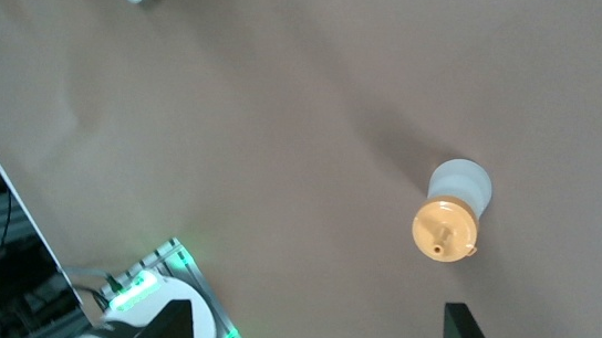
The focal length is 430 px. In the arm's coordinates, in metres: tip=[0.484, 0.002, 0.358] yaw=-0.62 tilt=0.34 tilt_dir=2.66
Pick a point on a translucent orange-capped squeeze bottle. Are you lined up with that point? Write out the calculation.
Translucent orange-capped squeeze bottle: at (444, 228)
Going straight down, the gripper lands at: (439, 158)
Error right in the image ≈ 0.024 m
Error up in the image ≈ -0.031 m
Image right, in the arm's axes = (cos(yaw), sin(yaw)) = (cos(-0.62), sin(-0.62)) = (0.814, -0.581)
Image up, in the arm's axes = (-sin(yaw), cos(yaw)) = (0.581, 0.814)
Move = error right * image right + error up * image up = 0.024 * (0.814, -0.581) + (-0.031) * (0.581, 0.814) = (0.002, -0.039) m
New position = tip + move = (0.484, 0.002) + (0.002, -0.039) = (0.486, -0.037) m
Length of the move = sqrt(0.002^2 + (-0.039)^2) = 0.039 m
Lined up (within 0.02 m)? 0.039 >= 0.02, so no
